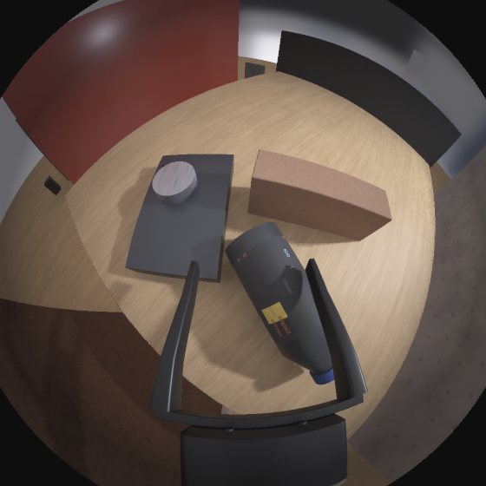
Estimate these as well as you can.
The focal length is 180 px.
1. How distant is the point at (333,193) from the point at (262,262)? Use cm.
Approx. 10 centimeters.
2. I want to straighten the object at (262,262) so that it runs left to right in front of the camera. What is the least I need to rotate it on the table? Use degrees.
Approx. 62 degrees.
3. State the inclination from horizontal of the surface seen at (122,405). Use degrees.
Approx. 90 degrees.
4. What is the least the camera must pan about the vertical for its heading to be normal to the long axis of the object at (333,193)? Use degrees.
Approx. 12 degrees.
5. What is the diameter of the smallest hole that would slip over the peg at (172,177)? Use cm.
Approx. 5 centimeters.
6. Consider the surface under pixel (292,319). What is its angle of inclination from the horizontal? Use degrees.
Approx. 21 degrees.
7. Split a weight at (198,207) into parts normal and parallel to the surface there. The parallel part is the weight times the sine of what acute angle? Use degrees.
Approx. 0 degrees.
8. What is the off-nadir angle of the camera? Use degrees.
Approx. 20 degrees.
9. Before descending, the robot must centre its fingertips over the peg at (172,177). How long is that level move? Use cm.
Approx. 14 centimeters.
